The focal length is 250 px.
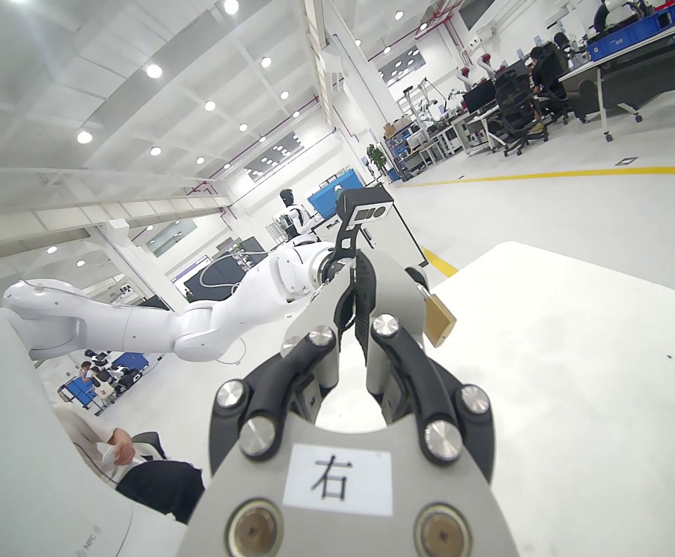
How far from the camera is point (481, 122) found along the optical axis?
4334mm

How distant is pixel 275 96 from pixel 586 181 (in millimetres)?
5975

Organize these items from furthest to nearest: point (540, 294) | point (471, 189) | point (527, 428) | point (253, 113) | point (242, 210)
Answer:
point (242, 210) > point (253, 113) > point (471, 189) > point (540, 294) > point (527, 428)

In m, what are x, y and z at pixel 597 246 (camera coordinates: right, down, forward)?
(1.495, -0.114, 1.408)

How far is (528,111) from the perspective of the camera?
11.204 feet

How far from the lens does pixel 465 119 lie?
4857 millimetres

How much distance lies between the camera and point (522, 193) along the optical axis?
251.6 cm

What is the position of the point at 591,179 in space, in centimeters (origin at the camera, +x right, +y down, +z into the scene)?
(206.9, -72.1, 197.8)

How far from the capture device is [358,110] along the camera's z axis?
20.511 ft

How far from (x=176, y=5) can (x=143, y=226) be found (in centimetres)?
454.3

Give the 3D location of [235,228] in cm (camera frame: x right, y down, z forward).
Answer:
(-300.4, -106.9, 708.4)

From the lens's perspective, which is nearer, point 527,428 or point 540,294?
point 527,428

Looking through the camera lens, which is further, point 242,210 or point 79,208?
point 242,210

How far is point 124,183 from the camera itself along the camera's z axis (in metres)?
4.998

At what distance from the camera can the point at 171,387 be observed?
152.58 inches

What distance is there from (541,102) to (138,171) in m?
7.444

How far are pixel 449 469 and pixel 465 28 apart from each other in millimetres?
8495

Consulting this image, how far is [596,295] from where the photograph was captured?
0.343 m

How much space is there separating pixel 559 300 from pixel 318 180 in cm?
695.7

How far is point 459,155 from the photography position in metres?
5.939

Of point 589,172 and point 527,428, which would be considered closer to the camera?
point 527,428

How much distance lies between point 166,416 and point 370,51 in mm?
8169

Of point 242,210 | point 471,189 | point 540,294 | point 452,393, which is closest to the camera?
point 452,393
